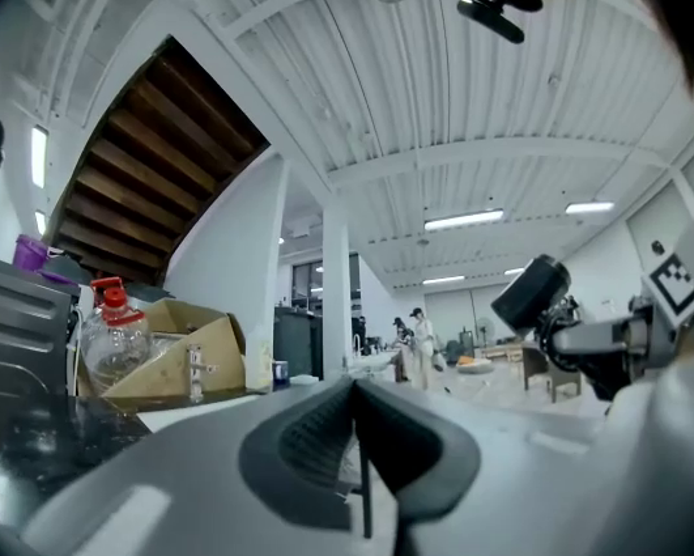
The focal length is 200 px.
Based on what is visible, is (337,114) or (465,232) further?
(465,232)

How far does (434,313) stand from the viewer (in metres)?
5.69

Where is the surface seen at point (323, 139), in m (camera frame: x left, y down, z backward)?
(0.243, -1.421, -1.772)

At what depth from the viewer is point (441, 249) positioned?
4.32 m

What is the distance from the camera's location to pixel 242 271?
1.42m

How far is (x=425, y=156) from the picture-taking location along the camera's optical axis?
5.951ft

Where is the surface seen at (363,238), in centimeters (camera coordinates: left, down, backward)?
(-32.4, -75.0, -369.5)

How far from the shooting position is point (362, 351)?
3.02 meters

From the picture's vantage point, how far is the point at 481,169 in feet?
6.87

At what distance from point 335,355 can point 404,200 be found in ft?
7.69

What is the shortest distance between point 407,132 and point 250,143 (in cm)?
153.4

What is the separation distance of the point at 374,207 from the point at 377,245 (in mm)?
1177

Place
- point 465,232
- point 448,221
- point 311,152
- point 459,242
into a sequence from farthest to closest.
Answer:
point 459,242 > point 465,232 > point 448,221 > point 311,152

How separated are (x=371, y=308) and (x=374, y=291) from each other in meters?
0.56

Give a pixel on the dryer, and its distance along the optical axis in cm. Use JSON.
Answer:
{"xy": [528, 300], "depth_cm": 21.2}

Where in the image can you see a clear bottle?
(116, 334)

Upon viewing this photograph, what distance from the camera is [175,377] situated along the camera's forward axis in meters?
0.48

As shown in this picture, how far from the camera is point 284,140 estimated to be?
1.48 meters

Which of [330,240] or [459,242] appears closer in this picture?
[330,240]
